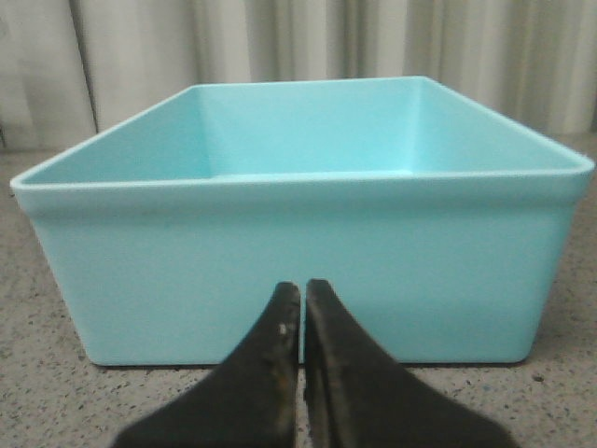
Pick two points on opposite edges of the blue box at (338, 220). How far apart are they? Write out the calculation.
Actual span ≈ 22.0 cm
Edge pixels: (33, 223), (571, 218)
Span in pixels = √((571 - 33)² + (223 - 218)²) = 538 px
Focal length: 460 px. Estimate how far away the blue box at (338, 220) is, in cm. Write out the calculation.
Distance = focal length × actual span / span in pixels = 460 × 22.0 / 538 = 18.8 cm
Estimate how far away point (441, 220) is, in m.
0.186
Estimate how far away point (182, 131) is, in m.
0.413
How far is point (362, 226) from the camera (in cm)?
18.9
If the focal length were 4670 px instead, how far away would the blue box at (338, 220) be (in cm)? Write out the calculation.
Distance = focal length × actual span / span in pixels = 4670 × 22.0 / 538 = 191.0 cm
